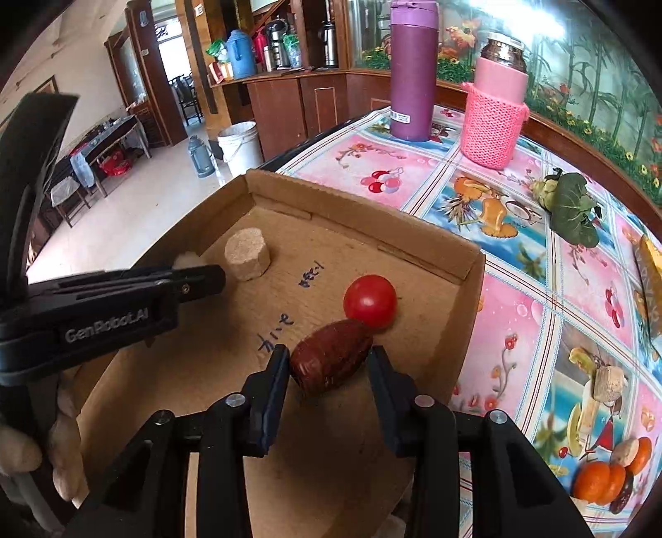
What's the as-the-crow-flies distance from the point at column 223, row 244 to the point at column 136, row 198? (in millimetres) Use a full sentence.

Measured in 3D, the distance from the point at column 223, row 244 to the point at column 136, row 198 is 2576 millimetres.

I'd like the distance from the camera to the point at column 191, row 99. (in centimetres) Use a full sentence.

Relative to the camera, the point at column 191, row 99 sits at a depth of 280.2 centimetres.

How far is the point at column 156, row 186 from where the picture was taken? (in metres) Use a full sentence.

The estimated depth of the point at column 156, row 186 from the camera is 1.914 metres.

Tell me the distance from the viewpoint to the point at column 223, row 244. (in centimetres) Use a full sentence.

In camera coordinates, the point at column 223, row 244 has a depth of 20.2 centimetres.

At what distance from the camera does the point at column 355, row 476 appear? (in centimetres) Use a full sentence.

The point at column 355, row 476 is at a depth of 10.1 centimetres.

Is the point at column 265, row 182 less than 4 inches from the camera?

No.

